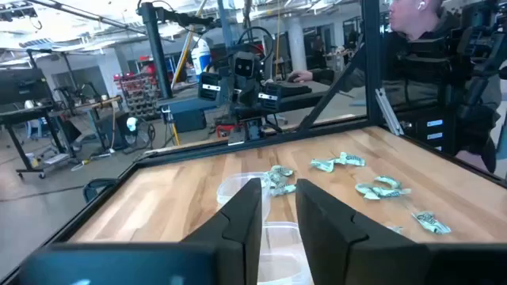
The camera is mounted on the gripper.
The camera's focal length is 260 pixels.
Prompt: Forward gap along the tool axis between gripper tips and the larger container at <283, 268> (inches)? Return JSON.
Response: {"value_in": 4.1}

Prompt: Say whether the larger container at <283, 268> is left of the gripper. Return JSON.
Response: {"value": false}

